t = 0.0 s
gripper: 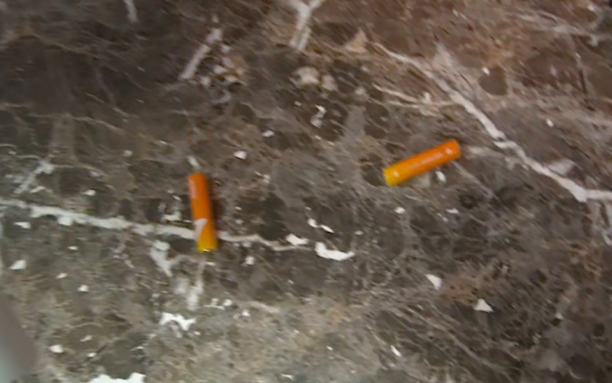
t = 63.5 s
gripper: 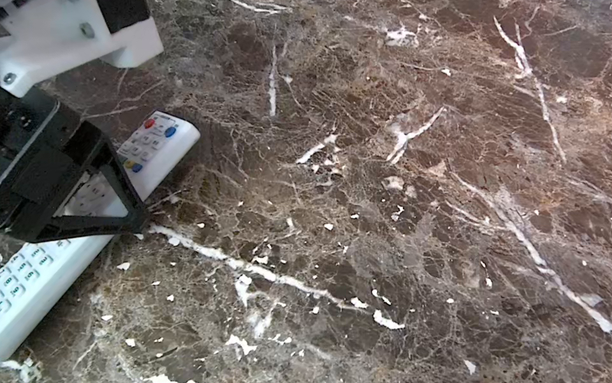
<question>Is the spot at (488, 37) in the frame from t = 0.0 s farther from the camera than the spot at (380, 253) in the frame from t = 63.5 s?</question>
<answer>no</answer>
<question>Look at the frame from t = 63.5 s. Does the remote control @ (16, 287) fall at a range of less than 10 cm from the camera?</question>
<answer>no</answer>
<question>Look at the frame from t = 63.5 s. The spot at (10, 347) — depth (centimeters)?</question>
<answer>29.9</answer>
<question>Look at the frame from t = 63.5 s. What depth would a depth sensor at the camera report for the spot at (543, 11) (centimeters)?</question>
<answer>39.7</answer>
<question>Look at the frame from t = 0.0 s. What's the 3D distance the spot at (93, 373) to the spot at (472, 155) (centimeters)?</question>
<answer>24.0</answer>
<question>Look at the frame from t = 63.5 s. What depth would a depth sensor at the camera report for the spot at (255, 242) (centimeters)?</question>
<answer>32.1</answer>
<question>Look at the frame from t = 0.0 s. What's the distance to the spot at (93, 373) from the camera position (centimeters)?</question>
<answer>26.0</answer>
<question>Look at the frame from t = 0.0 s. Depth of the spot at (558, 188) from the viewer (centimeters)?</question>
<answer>21.1</answer>
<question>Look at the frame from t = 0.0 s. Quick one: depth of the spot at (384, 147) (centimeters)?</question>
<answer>24.6</answer>
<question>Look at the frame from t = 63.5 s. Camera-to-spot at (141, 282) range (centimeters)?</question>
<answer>32.2</answer>
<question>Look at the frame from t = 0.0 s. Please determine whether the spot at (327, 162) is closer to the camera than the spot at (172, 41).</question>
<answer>yes</answer>
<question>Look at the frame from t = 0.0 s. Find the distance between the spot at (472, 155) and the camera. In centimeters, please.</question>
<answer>23.0</answer>
